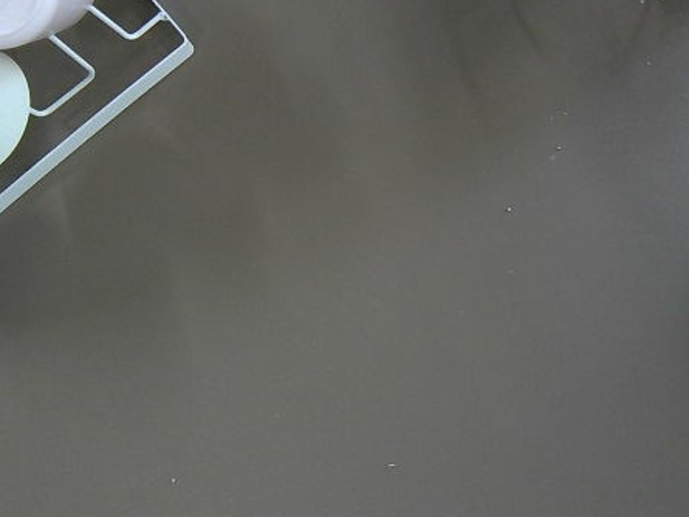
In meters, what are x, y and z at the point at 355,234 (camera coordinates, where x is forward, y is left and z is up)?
(0.430, -0.007, 0.014)

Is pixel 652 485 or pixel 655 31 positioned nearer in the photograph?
pixel 652 485

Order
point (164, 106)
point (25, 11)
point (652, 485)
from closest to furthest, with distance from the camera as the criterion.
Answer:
point (25, 11) < point (652, 485) < point (164, 106)

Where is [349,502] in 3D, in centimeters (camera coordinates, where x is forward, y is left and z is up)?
(40.9, -0.3, -13.6)

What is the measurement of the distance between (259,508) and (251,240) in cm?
15.3

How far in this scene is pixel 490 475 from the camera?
40.2cm

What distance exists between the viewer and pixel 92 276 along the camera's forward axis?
1.460 ft

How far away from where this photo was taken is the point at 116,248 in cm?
44.6

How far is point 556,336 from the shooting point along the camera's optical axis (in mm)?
408

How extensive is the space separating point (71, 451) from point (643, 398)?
0.328m

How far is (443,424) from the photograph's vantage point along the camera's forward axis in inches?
16.11

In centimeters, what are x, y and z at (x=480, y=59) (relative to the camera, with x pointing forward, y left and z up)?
(43.6, -8.4, 12.3)

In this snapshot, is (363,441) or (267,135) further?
(267,135)

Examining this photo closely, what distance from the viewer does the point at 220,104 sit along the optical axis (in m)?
0.451

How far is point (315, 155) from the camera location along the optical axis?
0.440 meters

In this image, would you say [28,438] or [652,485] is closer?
[652,485]

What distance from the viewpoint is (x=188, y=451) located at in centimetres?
42.4

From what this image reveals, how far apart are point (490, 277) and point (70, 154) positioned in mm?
269

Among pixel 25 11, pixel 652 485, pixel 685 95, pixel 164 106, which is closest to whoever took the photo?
pixel 25 11

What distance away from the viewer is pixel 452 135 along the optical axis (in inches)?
17.00

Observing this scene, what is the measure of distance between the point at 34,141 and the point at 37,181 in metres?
0.026

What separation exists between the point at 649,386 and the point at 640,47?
0.669 ft

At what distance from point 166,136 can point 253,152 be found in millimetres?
56
